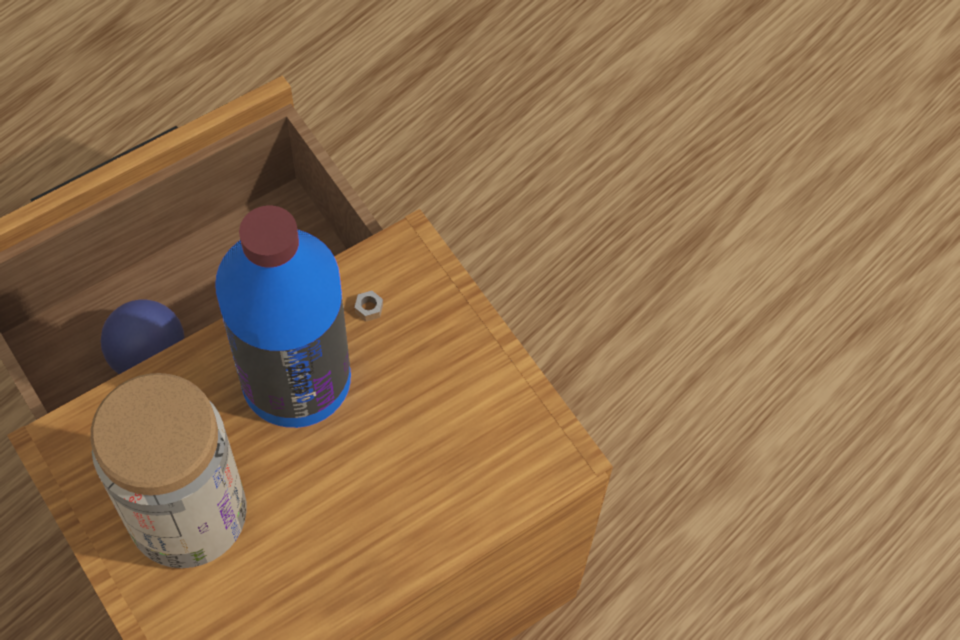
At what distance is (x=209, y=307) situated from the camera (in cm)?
110.6

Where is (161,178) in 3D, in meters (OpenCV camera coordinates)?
(-0.220, -0.098, 1.060)

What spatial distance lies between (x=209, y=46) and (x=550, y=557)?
61.4 cm

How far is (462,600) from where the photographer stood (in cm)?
96.2

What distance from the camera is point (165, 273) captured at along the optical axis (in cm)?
111.8

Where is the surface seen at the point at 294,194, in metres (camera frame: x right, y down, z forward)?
(-0.139, -0.094, 1.152)

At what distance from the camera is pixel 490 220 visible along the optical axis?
1299 millimetres

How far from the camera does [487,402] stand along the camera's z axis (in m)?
0.953

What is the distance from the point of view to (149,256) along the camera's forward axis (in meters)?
1.124

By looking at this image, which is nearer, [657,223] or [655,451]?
[655,451]

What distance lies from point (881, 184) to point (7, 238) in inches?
28.72

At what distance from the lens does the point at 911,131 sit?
135.2 centimetres

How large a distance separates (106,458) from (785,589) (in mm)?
575

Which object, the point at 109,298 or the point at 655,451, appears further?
the point at 655,451

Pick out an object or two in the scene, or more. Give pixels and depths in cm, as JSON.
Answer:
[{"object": "nut", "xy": [368, 313], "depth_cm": 96.9}, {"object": "jar", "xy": [169, 469], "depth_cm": 78.8}]

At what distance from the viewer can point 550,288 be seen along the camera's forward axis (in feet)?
4.168

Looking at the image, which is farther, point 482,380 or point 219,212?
point 219,212

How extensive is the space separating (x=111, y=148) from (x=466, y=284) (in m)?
0.470
